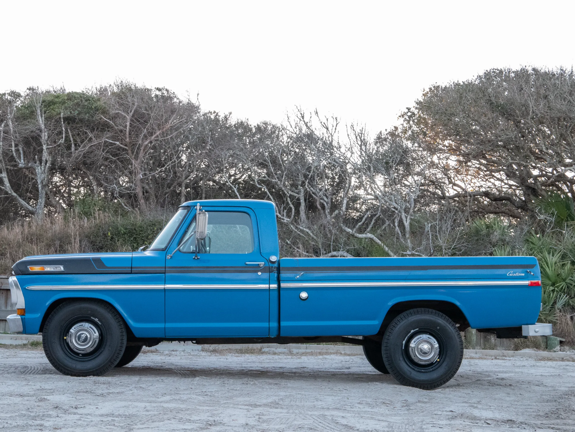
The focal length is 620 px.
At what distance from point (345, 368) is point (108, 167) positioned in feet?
49.9

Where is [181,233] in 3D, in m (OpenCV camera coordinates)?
(-1.29, 0.21, 7.52)

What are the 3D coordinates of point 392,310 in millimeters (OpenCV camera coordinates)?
(1296, 1165, 7633)

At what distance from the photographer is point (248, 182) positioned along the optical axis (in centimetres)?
2217

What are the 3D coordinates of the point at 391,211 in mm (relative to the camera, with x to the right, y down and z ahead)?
(3104, -142, 18406)

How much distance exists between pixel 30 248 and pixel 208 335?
32.3 ft

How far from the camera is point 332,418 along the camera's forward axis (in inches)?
219

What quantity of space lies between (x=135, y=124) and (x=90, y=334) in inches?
627

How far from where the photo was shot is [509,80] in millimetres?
18625

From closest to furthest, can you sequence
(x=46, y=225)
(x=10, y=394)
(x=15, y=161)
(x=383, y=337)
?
(x=10, y=394)
(x=383, y=337)
(x=46, y=225)
(x=15, y=161)

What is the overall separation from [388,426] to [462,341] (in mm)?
2451

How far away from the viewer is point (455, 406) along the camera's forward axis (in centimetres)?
631

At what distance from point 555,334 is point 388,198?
586 cm

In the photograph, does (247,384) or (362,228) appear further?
(362,228)

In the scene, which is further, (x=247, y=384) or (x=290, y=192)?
(x=290, y=192)

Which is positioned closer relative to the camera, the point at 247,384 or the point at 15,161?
the point at 247,384

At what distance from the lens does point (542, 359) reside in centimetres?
1080

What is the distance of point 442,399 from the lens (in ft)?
22.0

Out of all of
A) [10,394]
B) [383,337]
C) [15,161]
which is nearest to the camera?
[10,394]

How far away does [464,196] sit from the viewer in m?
19.7

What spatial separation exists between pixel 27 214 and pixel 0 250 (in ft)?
20.6

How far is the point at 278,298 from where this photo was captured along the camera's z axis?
7363mm

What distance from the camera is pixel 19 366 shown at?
28.2 ft
